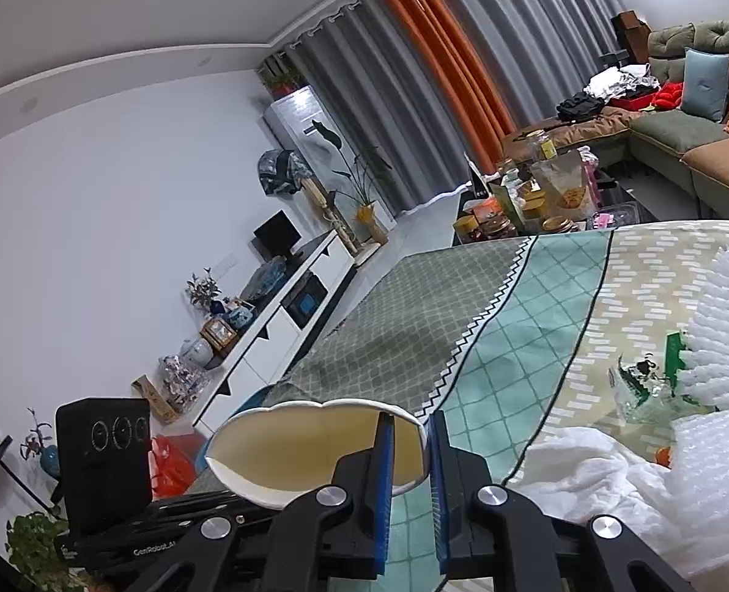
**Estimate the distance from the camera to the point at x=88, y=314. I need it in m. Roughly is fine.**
1.6 m.

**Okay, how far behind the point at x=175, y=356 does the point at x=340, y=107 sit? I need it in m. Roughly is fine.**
1.6 m.

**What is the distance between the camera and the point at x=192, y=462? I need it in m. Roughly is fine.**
1.7 m.

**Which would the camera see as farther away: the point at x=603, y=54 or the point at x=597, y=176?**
The point at x=603, y=54.

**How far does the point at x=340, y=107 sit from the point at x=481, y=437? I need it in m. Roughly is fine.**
3.8 m.

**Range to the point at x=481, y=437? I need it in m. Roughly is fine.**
0.2 m.

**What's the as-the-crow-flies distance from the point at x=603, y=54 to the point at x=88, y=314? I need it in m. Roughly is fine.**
4.3 m.

